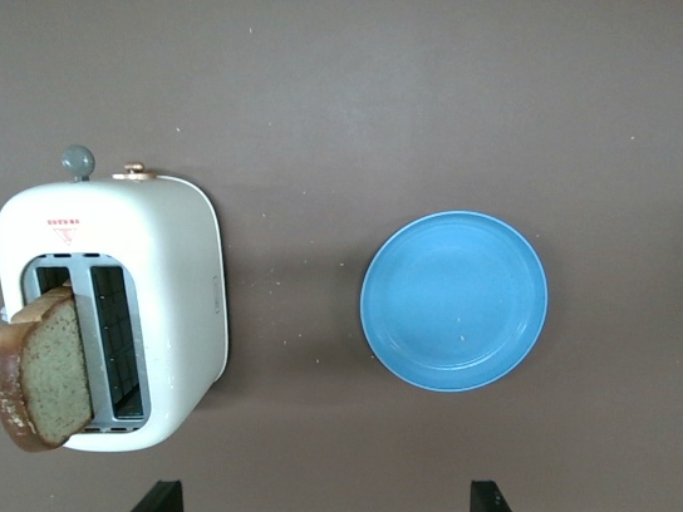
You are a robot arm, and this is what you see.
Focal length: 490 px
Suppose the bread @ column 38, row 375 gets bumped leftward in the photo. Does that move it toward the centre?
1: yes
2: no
2
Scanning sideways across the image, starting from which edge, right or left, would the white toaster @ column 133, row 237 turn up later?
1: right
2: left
1
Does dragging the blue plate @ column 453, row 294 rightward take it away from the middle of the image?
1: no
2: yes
2
